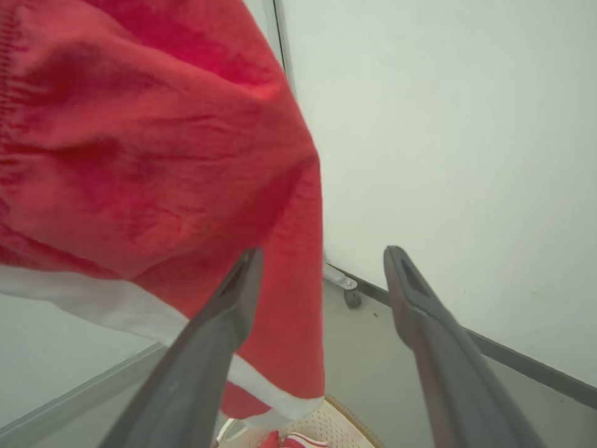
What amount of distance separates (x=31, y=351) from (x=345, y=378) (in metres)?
0.682

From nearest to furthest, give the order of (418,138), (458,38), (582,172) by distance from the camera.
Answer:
1. (582,172)
2. (458,38)
3. (418,138)

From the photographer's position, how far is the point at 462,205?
1.871ft

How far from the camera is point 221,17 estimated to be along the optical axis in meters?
0.113

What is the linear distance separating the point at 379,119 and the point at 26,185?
641 millimetres

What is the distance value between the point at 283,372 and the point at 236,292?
0.081m

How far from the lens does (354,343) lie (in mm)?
759

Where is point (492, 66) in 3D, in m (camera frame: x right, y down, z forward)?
(0.291, -0.238, 0.447)

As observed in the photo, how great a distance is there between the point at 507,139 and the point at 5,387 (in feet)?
3.596

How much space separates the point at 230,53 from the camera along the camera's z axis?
4.55 inches

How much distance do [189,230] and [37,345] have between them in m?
0.814

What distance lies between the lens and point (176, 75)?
109 mm

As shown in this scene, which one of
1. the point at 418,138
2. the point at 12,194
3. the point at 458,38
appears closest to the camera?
the point at 12,194

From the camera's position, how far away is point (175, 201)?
120 millimetres

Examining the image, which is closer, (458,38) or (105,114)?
(105,114)

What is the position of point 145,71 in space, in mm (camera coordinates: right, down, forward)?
(-48, -48, 107)

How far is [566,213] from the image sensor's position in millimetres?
431

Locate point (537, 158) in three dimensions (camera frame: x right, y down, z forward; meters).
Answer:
(0.366, -0.103, 0.441)

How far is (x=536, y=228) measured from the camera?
0.476 m

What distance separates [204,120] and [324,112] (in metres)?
0.711

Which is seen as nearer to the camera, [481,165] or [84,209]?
[84,209]

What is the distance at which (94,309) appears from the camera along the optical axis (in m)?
0.126
